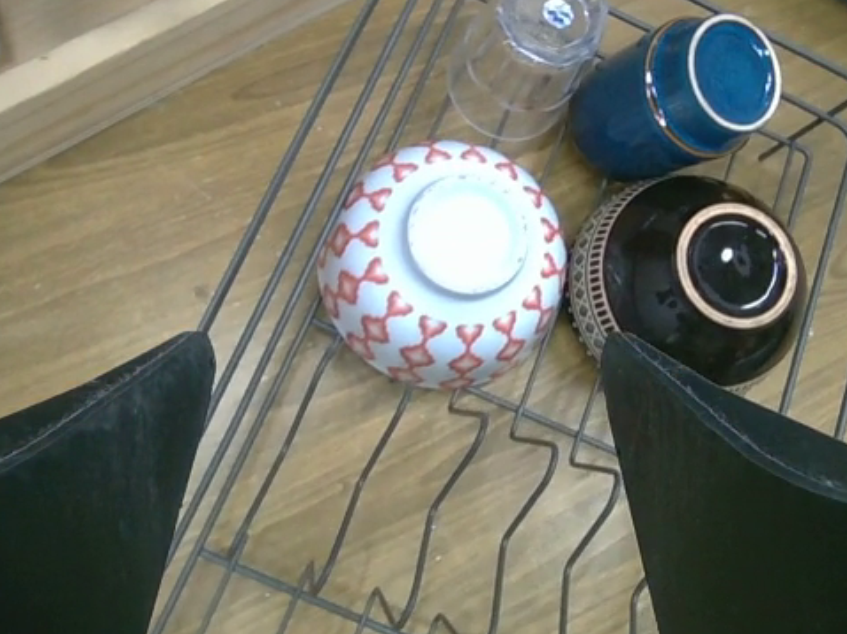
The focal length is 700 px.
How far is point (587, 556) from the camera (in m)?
0.333
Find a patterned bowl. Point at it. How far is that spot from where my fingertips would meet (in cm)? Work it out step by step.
Where the fingertips would meet: pixel (405, 349), depth ≈ 14.9 cm
Patterned bowl: pixel (443, 262), depth ≈ 27.1 cm
Ahead = object depth − fingertip depth = 27.1 − 14.9 = 12.2 cm
Right of the fingertips ≈ 1.0 cm
Down from the fingertips ≈ -1.8 cm
Distance = √(ahead² + right² + down²) = √(12.2² + 1.0² + (-1.8)²) = 12.4 cm
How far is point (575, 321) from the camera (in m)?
0.327
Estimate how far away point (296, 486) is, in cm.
32.1
